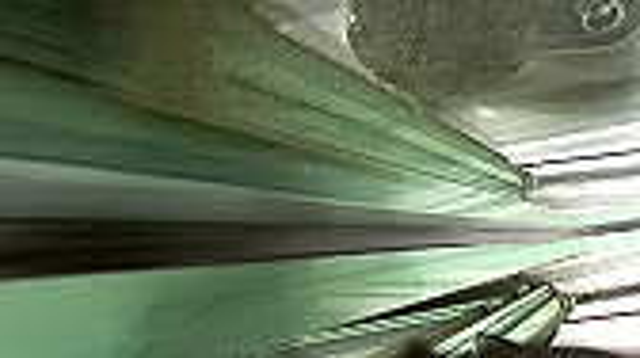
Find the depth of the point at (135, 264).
14.9cm
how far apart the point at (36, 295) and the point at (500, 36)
96.8cm
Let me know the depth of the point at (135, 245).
15.4cm
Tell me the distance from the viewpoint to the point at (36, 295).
12.1cm
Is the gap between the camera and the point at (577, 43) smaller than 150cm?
Yes
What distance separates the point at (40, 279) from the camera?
12.3cm
